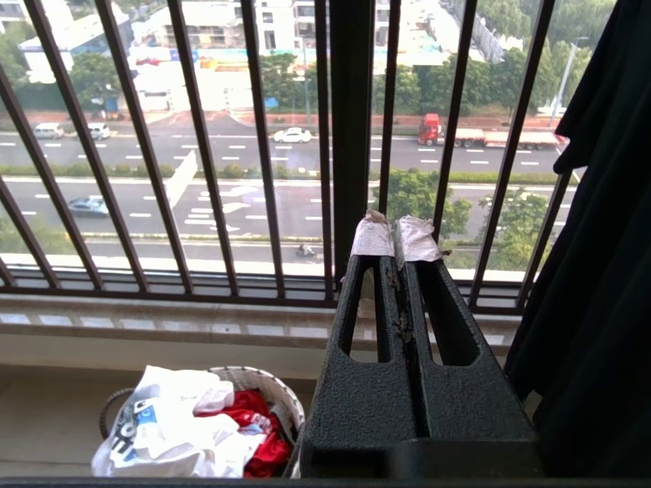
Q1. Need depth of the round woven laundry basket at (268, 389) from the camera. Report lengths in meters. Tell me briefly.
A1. Estimated at 0.959 metres.

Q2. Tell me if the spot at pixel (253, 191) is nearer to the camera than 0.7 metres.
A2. Nope.

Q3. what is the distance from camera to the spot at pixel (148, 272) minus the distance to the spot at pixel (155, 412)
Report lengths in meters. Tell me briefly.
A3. About 0.407 metres.

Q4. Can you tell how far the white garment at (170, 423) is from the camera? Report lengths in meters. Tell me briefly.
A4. It's roughly 0.793 metres from the lens.

